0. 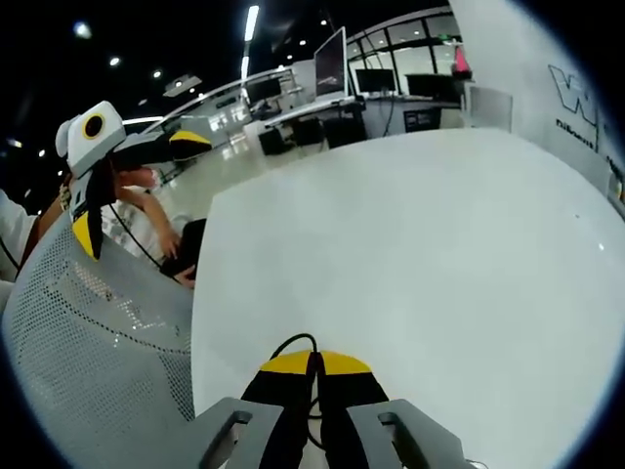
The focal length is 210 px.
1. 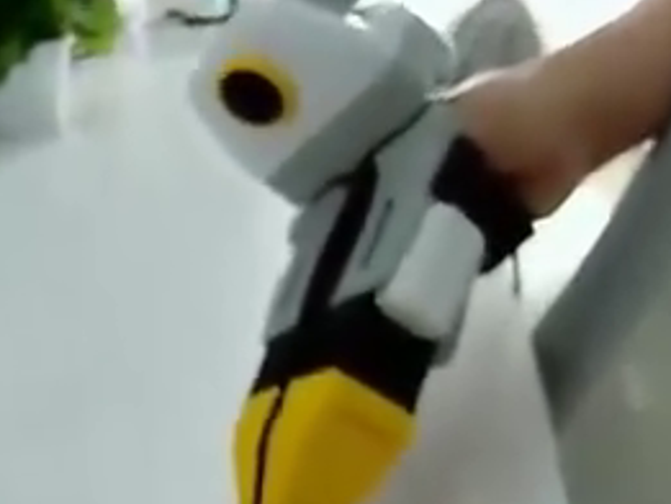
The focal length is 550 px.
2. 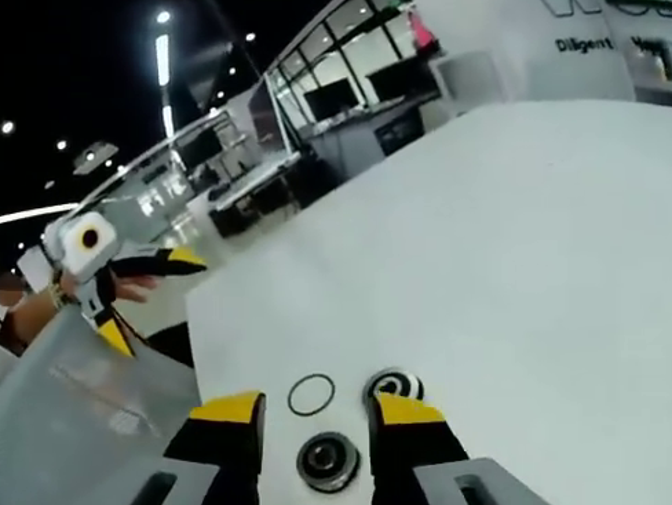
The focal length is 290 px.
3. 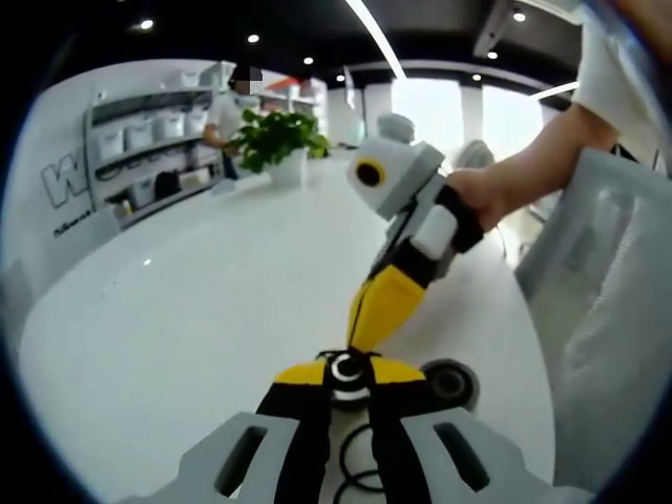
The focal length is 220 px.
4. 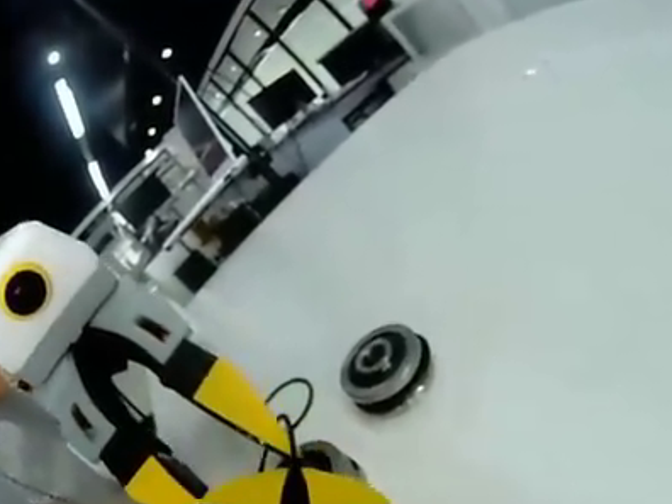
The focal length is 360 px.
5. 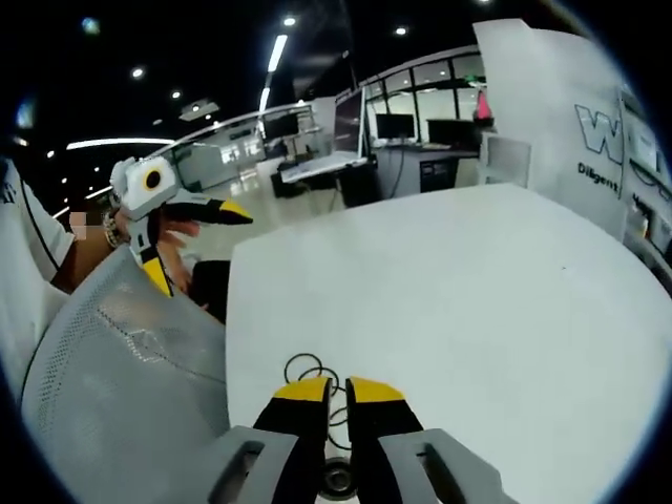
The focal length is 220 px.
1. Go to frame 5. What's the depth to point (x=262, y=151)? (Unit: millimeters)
From the lens, point (x=262, y=151) is about 4481 millimetres away.
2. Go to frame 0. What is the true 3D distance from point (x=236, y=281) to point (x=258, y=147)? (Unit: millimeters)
The distance separating point (x=236, y=281) and point (x=258, y=147) is roughly 4017 millimetres.
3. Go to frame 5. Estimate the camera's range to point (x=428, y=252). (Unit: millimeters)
The camera sees point (x=428, y=252) at a depth of 372 millimetres.
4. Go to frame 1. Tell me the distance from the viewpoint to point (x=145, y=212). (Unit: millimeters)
In camera coordinates, point (x=145, y=212) has a depth of 406 millimetres.
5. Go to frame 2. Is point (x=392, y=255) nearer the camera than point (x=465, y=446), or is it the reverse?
When point (x=392, y=255) and point (x=465, y=446) are compared by distance to the camera, the closer is point (x=465, y=446).
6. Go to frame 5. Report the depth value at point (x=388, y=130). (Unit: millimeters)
The estimated depth of point (x=388, y=130) from the camera is 2259 millimetres.
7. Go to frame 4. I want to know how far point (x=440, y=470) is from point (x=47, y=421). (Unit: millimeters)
The distance separating point (x=440, y=470) and point (x=47, y=421) is roughly 330 millimetres.
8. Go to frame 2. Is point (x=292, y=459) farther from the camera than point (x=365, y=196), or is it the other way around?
In terms of distance to the camera, between point (x=292, y=459) and point (x=365, y=196) the larger belongs to point (x=365, y=196).
